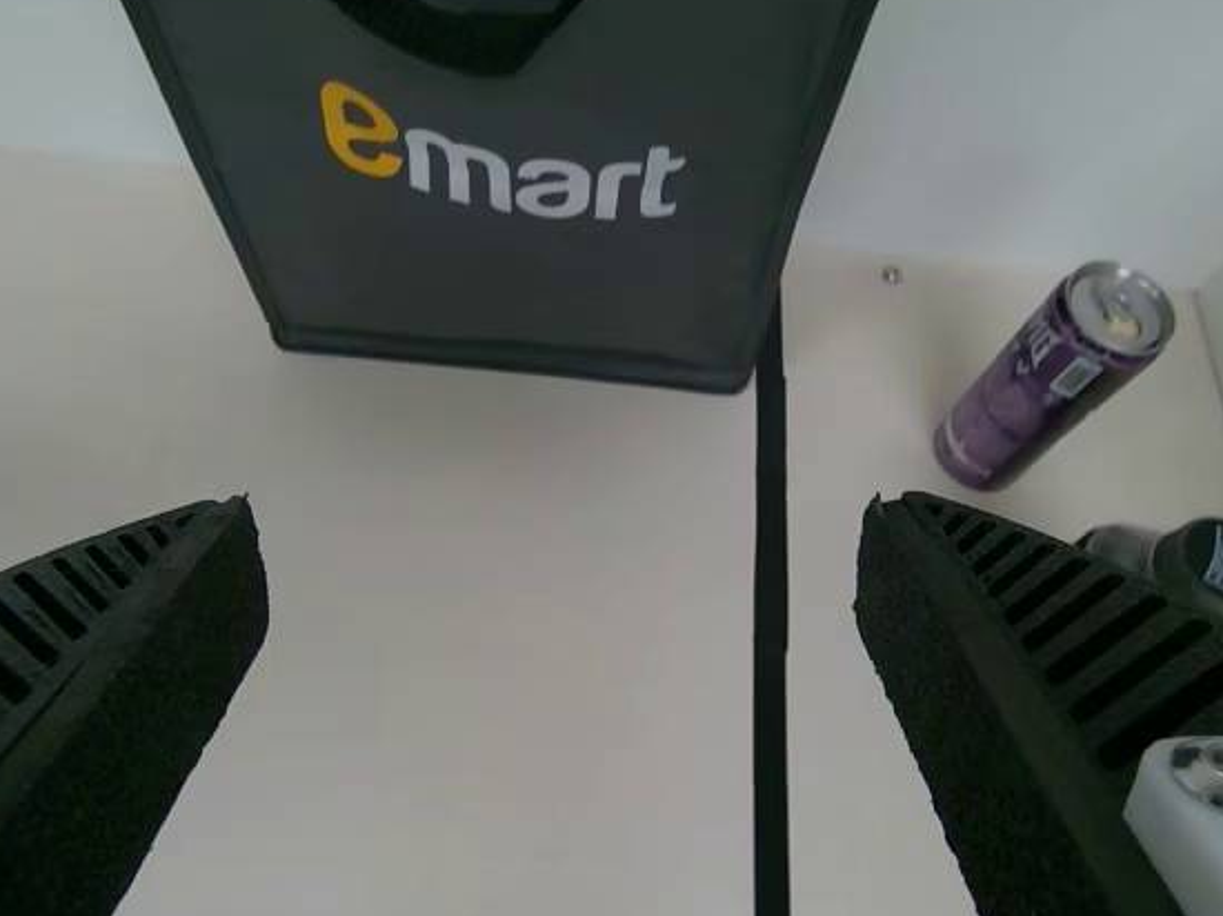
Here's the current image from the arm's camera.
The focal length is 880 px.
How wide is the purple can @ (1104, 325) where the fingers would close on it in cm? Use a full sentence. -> The span of the purple can @ (1104, 325) from edge to edge is 5.1 cm.
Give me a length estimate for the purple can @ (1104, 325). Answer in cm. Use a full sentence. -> Judging from the image, the purple can @ (1104, 325) is about 15.4 cm long.
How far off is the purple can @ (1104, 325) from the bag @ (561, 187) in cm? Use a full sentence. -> The 3D distance between the bag @ (561, 187) and the purple can @ (1104, 325) comes to 26.1 cm.
